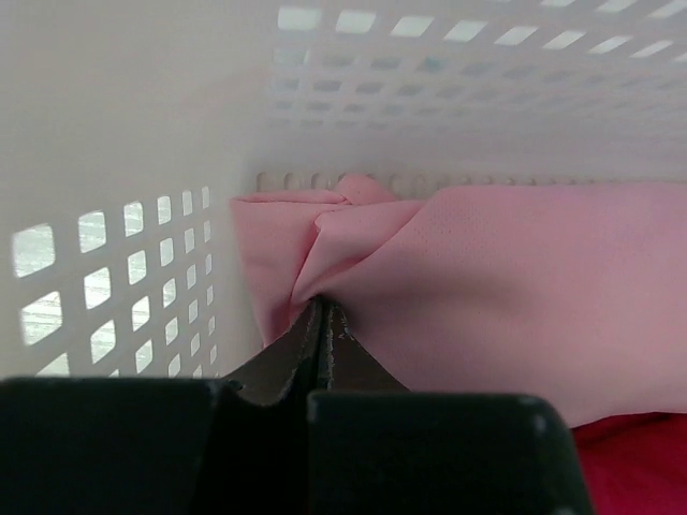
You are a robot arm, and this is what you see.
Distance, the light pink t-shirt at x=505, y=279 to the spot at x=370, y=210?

Approx. 5.2 centimetres

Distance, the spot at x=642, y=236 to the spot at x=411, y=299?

Approx. 8.7 centimetres

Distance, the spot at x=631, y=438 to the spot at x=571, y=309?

Approx. 6.7 centimetres

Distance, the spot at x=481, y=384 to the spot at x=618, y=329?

Approx. 5.4 centimetres

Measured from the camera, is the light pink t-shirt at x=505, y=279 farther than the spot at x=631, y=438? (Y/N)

N

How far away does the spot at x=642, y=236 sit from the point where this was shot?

Approx. 15.0 centimetres

